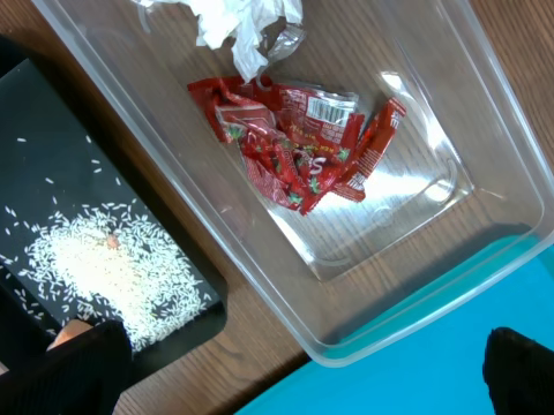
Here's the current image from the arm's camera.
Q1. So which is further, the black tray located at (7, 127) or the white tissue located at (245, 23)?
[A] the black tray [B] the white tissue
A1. A

